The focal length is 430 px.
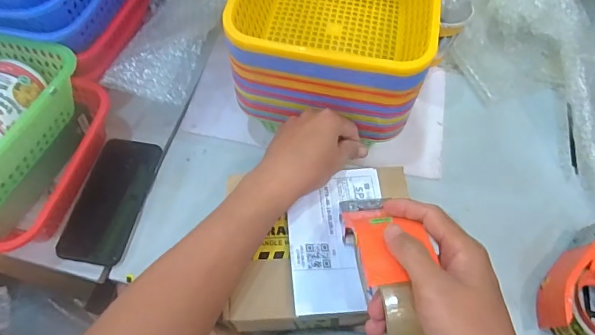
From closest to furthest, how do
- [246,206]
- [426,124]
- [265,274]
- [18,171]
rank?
[246,206] → [265,274] → [18,171] → [426,124]

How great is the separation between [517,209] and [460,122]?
0.480 feet

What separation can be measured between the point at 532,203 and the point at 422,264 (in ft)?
1.24

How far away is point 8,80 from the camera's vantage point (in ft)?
1.65

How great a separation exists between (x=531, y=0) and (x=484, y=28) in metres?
0.08

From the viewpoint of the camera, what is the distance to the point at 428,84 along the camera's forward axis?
26.46 inches

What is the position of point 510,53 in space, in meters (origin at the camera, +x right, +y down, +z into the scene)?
(0.357, -0.191, 0.697)

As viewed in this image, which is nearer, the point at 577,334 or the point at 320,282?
the point at 320,282

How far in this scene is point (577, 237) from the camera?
1.812ft

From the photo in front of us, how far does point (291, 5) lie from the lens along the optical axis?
552mm

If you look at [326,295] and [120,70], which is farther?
[120,70]

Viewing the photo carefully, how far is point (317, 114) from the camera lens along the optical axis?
44.2 cm

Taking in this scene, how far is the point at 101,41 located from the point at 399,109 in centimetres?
39.6

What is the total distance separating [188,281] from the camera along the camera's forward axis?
13.82 inches

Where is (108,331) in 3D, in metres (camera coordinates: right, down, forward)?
(-0.133, 0.114, 0.317)

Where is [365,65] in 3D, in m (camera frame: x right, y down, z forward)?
(0.074, -0.110, 0.453)

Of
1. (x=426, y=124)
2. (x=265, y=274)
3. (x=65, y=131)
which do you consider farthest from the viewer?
(x=426, y=124)

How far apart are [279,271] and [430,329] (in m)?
0.18

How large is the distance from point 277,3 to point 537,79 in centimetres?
44.5

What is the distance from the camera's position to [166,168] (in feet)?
1.97

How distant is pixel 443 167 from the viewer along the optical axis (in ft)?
2.01

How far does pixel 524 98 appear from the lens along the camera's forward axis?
0.67 meters

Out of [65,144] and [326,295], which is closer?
[326,295]
